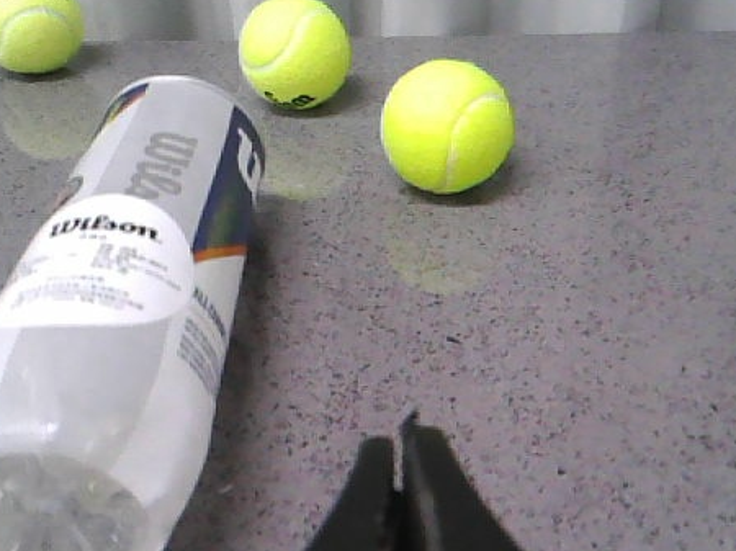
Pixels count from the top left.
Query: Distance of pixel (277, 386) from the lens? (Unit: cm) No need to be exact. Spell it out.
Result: thirty-one centimetres
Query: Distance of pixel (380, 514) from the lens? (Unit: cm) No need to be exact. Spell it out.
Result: nine centimetres
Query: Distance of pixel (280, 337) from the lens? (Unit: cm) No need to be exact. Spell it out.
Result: thirty-three centimetres
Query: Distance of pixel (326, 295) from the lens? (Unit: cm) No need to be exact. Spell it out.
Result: thirty-five centimetres
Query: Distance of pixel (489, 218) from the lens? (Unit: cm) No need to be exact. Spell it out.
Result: forty centimetres
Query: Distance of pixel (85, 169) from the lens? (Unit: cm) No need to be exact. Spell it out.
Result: thirty centimetres
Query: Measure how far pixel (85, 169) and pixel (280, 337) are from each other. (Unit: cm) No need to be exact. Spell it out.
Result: ten centimetres
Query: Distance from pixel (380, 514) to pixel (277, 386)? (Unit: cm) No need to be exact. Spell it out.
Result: twenty-two centimetres
